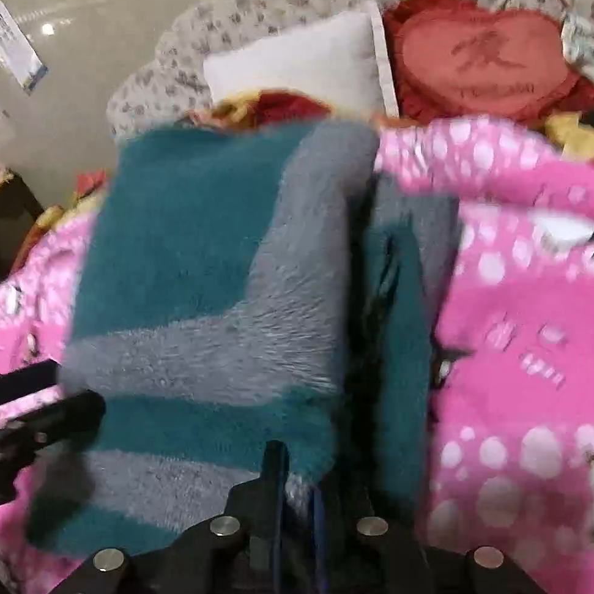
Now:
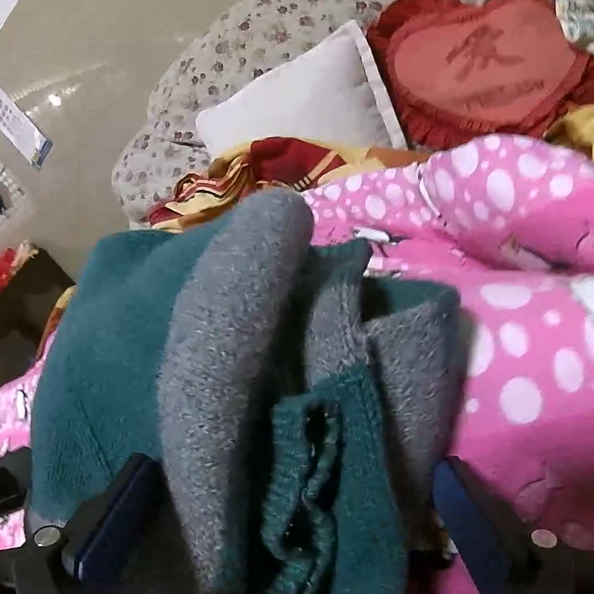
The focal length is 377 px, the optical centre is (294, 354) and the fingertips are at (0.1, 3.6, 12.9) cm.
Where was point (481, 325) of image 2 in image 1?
[467, 224]
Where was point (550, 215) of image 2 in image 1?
[517, 177]
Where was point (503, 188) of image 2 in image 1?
[485, 154]
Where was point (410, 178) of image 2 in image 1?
[407, 140]
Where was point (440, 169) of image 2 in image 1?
[438, 134]
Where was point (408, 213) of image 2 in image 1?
[402, 169]
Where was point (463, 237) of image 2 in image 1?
[447, 187]
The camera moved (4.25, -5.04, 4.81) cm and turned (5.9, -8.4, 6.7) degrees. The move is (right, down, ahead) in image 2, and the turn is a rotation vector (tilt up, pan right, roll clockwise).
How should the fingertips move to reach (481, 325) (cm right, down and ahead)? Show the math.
Same point in image 1: (467, 224)
Lens distortion: too large to triangulate
Estimated depth ~ 11.1 cm
Right of the camera ~ 6.1 cm
Down from the camera ~ -0.9 cm
Offset = (right, down, depth) - fingertips = (6.1, -0.9, 11.1) - (0.1, 3.6, 12.9) = (6.0, -4.5, -1.8) cm
Between the fingers? no
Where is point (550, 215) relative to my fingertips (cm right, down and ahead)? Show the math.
Same point in image 1: (517, 177)
Lens distortion: too large to triangulate
Estimated depth ~ 14.0 cm
Right of the camera ~ 12.2 cm
Down from the camera ~ -6.6 cm
Offset = (right, down, depth) - fingertips = (12.2, -6.6, 14.0) - (0.1, 3.6, 12.9) = (12.1, -10.2, 1.1) cm
Between the fingers? no
